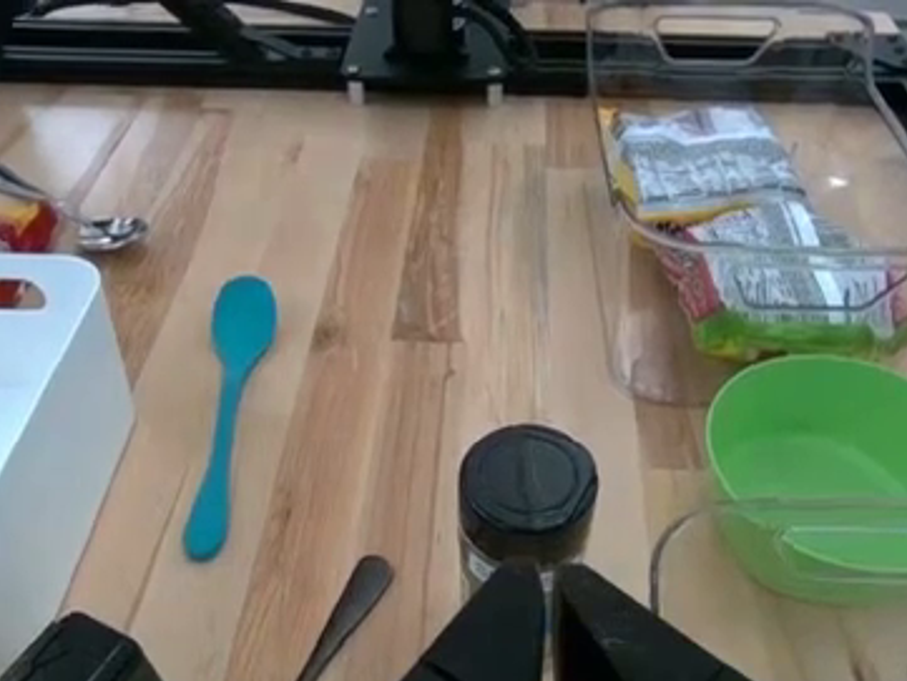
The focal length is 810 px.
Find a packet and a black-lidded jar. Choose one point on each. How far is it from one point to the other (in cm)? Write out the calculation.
Packet: at (699, 159), depth ≈ 50.8 cm
Black-lidded jar: at (531, 481), depth ≈ 25.6 cm
Gap across the image ≈ 23.1 cm
Depth gap = 50.8 − 25.6 = 25.2 cm
Straight-line distance = √(gap across the image² + depth gap²) = √(23.1² + 25.2²) = 34.2 cm
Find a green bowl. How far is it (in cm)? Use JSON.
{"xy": [827, 428], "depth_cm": 39.7}
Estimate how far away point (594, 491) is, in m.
0.26
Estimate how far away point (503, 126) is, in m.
0.61
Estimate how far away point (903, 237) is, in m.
0.52
